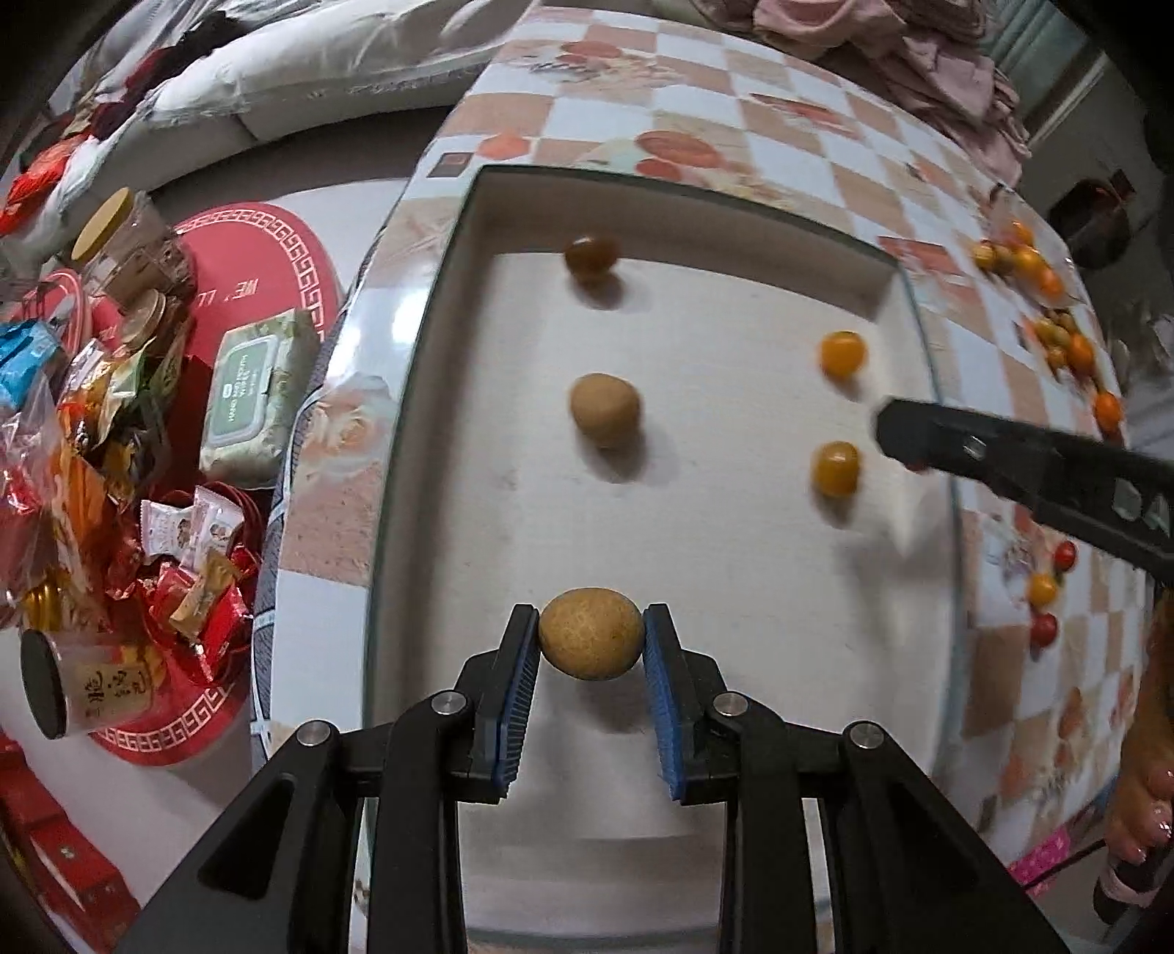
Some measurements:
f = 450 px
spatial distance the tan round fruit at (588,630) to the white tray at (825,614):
0.108 m
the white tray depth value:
0.158 m
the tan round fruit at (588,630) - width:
0.026 m
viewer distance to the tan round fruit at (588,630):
0.105 m
